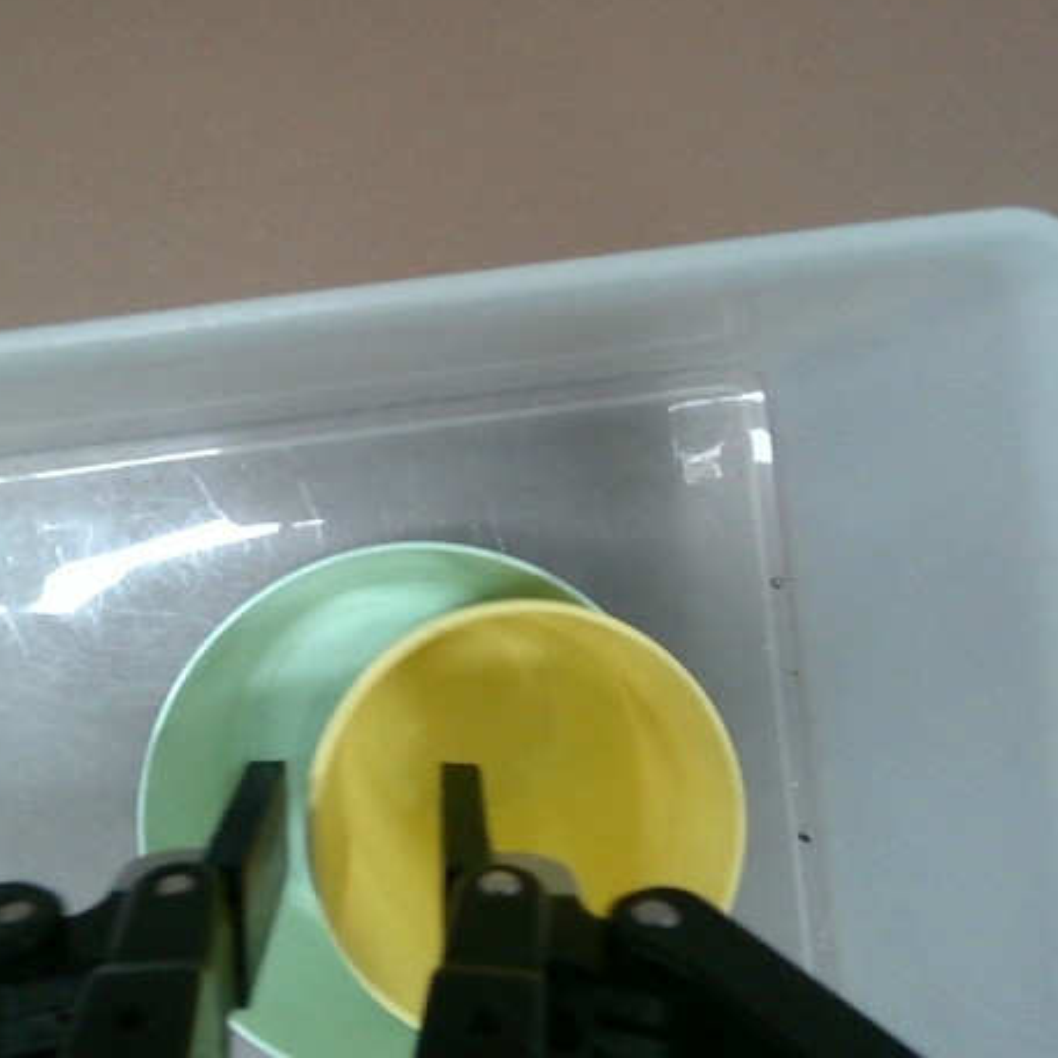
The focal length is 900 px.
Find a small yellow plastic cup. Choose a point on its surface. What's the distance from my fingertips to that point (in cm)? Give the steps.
Where the fingertips would meet: pixel (359, 851), depth ~ 16.4 cm
Small yellow plastic cup: pixel (602, 745), depth ~ 19.4 cm
Forward = object depth - fingertip depth = 19.4 - 16.4 = 3.0 cm
Right of the fingertips ~ 5.1 cm
Down from the fingertips ~ -1.1 cm
Total distance = sqrt(forward**2 + right**2 + down**2) = sqrt(3.0**2 + 5.1**2 + (-1.1)**2) = 6.0 cm
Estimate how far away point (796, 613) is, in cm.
24.4
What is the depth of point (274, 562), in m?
0.236
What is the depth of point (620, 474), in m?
0.241
